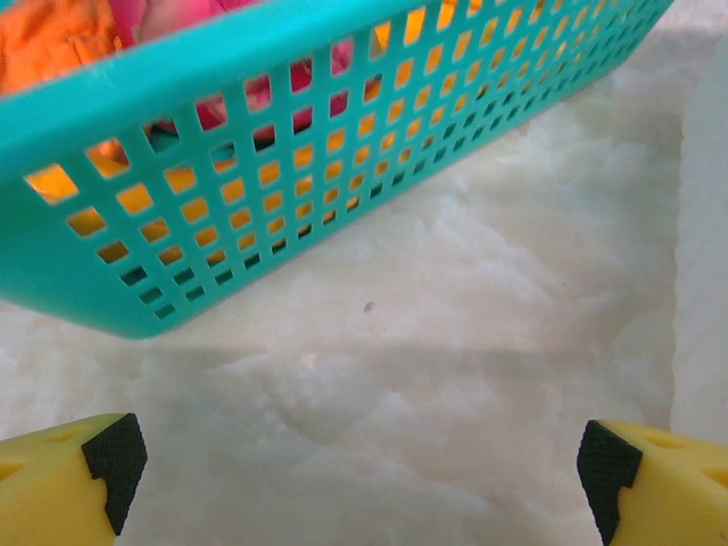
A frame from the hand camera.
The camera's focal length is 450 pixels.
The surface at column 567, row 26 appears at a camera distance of 0.159 meters.
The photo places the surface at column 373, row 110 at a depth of 0.127 meters.
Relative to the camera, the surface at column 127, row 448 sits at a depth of 0.089 meters.
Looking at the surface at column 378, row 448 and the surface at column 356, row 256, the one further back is the surface at column 356, row 256.
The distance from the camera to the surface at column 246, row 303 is 0.168 meters.
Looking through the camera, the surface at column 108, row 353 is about 0.159 meters away.
